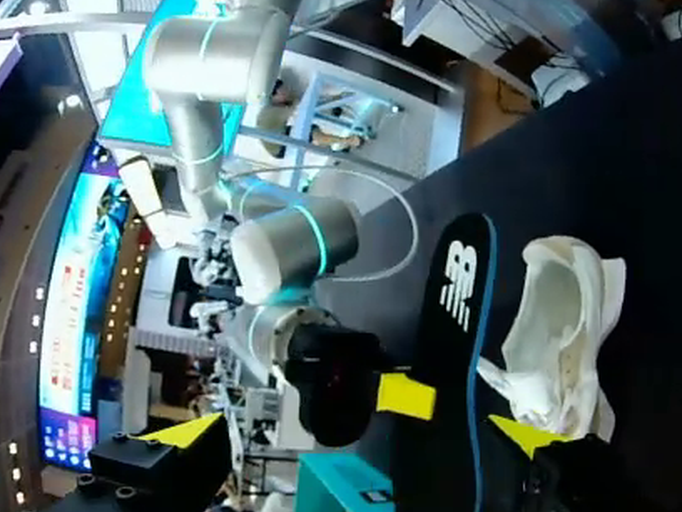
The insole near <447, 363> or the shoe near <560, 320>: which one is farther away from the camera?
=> It would be the shoe.
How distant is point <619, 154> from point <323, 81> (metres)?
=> They're about 2.61 m apart.
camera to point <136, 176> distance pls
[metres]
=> It's about 4.92 m away.
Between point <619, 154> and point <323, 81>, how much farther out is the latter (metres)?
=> 2.24 m, approximately.
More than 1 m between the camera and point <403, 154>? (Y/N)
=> Y
